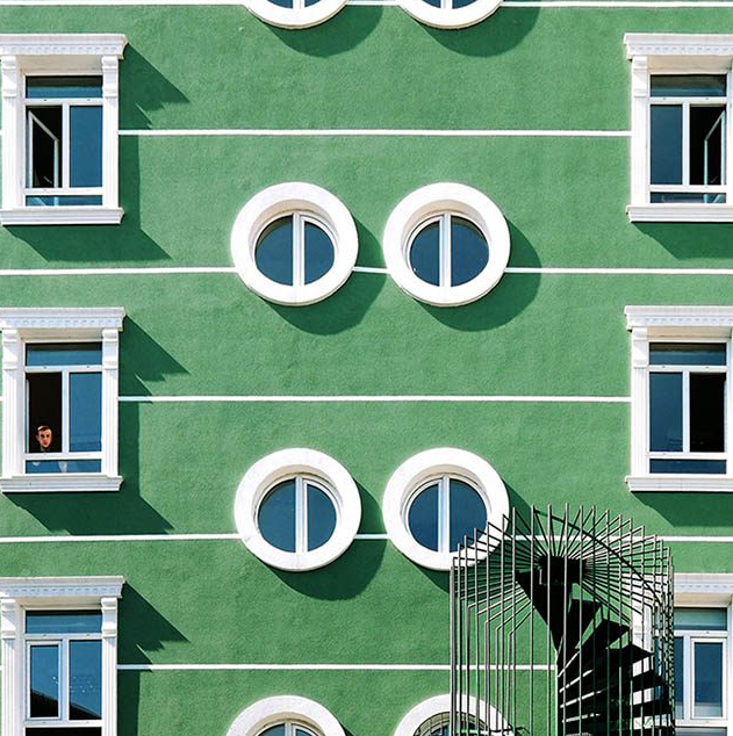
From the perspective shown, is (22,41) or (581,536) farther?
(22,41)

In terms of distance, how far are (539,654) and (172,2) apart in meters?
6.80

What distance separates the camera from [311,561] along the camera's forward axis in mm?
13977

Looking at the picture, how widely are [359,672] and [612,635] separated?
7.68 ft

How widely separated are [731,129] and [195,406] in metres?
5.53

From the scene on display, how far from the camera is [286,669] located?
1393 centimetres

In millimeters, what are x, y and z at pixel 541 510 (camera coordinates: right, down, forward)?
(1569, 1273, 14081)

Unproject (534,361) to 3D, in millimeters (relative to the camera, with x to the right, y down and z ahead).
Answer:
(1522, -58, 14218)

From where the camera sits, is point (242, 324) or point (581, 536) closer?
point (581, 536)

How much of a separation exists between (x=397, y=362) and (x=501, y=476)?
4.53 feet

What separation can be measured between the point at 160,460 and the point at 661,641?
4.70m

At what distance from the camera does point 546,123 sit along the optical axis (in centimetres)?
1439

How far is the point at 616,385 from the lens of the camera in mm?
14191

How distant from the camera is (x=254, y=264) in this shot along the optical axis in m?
14.4

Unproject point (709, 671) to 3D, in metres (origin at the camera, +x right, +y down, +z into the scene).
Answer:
(3.07, 2.73, 14.12)

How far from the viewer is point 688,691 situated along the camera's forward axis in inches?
555

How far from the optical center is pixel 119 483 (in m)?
14.1

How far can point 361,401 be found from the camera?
14.2 metres

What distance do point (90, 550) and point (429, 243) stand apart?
13.6 feet

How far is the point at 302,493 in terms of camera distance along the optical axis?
14.2 m
